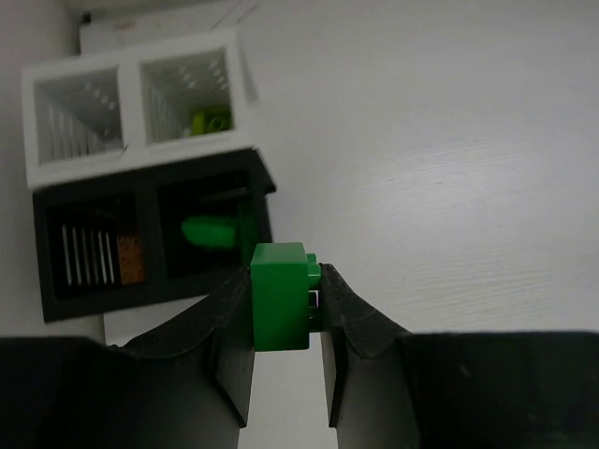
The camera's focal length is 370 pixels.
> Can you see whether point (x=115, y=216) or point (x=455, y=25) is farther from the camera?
Point (x=455, y=25).
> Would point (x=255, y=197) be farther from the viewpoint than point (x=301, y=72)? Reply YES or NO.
NO.
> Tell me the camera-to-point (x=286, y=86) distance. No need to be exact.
43cm.
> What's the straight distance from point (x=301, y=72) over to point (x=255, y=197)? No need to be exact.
22cm.
